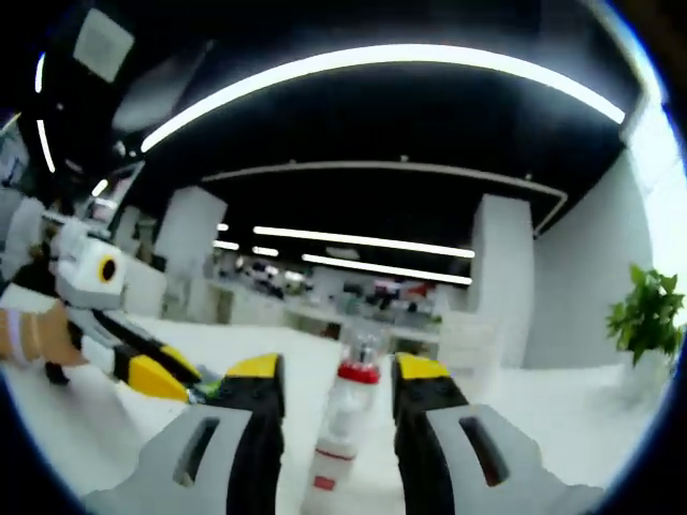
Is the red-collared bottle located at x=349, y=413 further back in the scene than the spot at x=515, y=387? no
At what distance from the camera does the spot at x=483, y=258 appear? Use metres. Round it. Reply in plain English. The depth is 2.3 m.
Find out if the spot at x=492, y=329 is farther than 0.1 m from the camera yes
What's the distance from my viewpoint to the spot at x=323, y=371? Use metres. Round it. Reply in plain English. Approximately 0.5 m.
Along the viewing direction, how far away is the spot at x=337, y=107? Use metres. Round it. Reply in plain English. The camera is 2.1 m from the spot at x=337, y=107.
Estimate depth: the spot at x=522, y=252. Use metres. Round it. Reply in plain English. Around 2.1 m.
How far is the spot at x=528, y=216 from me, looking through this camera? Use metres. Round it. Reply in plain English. Its depth is about 2.1 m.
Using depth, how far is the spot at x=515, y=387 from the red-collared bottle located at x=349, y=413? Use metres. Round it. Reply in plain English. Around 0.7 m.
